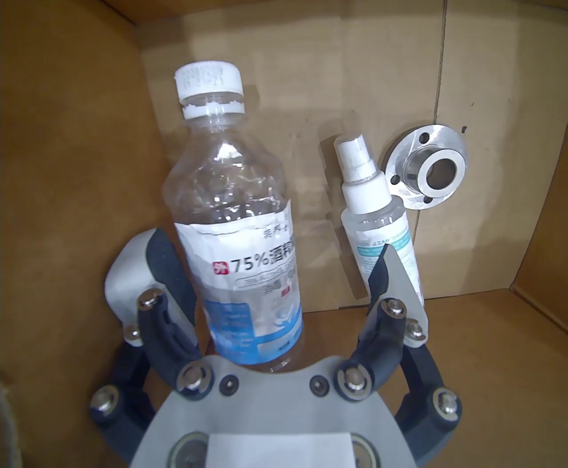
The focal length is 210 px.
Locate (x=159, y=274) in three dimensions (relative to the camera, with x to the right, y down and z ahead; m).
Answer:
(-0.052, 0.018, 0.094)

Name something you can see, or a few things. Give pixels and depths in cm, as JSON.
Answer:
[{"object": "grey curved plate", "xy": [267, 412], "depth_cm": 5.2}]

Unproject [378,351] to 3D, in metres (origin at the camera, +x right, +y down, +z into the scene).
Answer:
(0.033, 0.037, 0.067)

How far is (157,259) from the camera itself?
99mm

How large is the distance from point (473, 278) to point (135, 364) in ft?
0.85

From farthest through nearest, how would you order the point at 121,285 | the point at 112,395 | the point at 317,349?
the point at 317,349 → the point at 121,285 → the point at 112,395

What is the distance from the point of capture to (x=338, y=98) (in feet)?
0.44

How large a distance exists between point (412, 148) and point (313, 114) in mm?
72

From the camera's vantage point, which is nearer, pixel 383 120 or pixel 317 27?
pixel 317 27

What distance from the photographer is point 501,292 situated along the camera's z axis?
0.623 ft

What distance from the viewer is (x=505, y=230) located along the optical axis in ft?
0.54

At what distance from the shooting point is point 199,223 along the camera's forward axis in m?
0.10

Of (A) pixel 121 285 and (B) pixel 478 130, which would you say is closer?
(A) pixel 121 285

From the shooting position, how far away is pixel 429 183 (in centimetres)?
14.6

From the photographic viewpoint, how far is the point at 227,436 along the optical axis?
0.155 feet

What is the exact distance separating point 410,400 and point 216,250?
9.6 centimetres

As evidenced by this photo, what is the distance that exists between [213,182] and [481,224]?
20.8 cm

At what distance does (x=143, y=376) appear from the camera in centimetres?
8.0
